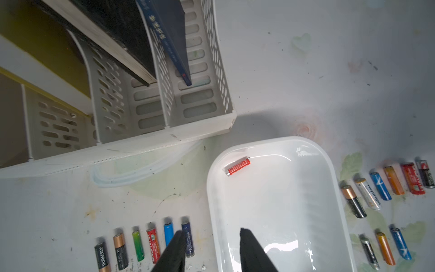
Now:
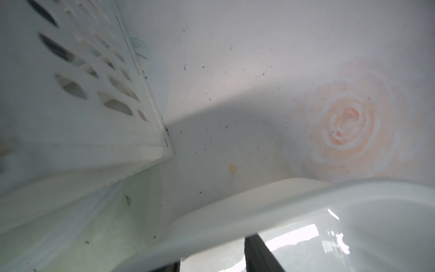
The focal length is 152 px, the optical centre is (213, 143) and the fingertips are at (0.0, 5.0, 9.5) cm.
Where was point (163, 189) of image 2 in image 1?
[221, 145]
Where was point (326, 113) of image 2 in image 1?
[296, 126]
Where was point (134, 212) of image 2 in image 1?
[207, 153]
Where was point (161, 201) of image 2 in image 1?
[220, 150]
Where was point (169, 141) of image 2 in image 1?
[234, 122]
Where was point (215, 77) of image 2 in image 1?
[251, 103]
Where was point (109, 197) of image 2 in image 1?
[196, 145]
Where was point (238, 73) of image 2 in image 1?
[261, 103]
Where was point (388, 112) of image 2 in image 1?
[320, 130]
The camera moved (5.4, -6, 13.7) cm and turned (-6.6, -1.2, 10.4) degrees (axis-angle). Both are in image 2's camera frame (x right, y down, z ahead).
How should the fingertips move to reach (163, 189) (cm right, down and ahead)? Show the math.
Same point in image 1: (221, 145)
Lens distortion: small
With the camera's turn undone = (221, 145) rotated by (6.6, 1.2, -10.4) degrees = (223, 126)
Parallax in y = 126 − 189 = -63 px
Pixels from centre = 126 − 143 = -17 px
Depth = (focal length × move down − pixels from centre × move ahead) / parallax = (152 × (-6) − (-17) × 13.7) / (-63) = (-912 − (-232.9)) / (-63) = -679.1 / (-63) = 10.8 cm
Right of the camera ≈ -3.5 cm
Down from the camera ≈ 3.0 cm
Offset = (right, down, depth) − fingertips = (-3.5, 3.0, 10.8) − (0.0, 5.0, 9.5) = (-3.5, -2.0, 1.3) cm
Is that point where the fingertips would close? no
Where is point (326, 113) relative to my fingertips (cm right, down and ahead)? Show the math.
Same point in image 1: (296, 126)
Lens distortion: small
With the camera's turn undone = (296, 126) rotated by (6.6, 1.2, -10.4) degrees = (296, 92)
Parallax in x = 296 − 326 = -30 px
Pixels from centre = 296 − 213 = 83 px
Depth = (focal length × move right − pixels from centre × move ahead) / parallax = (152 × 5.4 − 83 × 13.7) / (-30) = (820.8 − 1137.1) / (-30) = -316.3 / (-30) = 10.5 cm
Right of the camera = (x − centre x) × depth / focal length = (326 − 213) × 10.5 / 152 = 7.8 cm
Down from the camera = (y − centre y) × depth / focal length = (113 − 143) × 10.5 / 152 = -2.1 cm
Offset = (right, down, depth) − fingertips = (7.8, -2.1, 10.5) − (0.0, 5.0, 9.5) = (7.8, -7.1, 1.0) cm
Is that point where the fingertips would close? no
